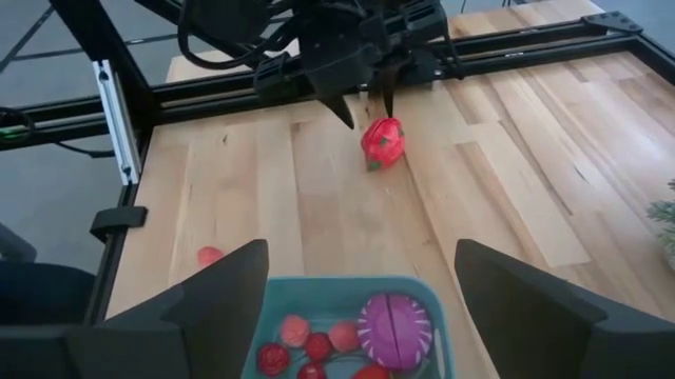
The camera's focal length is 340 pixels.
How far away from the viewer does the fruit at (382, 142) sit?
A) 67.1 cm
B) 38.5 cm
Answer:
B
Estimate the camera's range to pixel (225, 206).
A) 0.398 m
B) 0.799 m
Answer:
A
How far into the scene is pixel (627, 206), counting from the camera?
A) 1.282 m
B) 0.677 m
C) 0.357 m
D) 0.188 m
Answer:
C
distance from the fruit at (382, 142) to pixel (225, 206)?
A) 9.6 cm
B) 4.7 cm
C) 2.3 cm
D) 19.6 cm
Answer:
D
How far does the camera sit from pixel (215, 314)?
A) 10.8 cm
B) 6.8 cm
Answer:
B
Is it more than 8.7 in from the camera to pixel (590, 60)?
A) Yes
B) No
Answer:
A
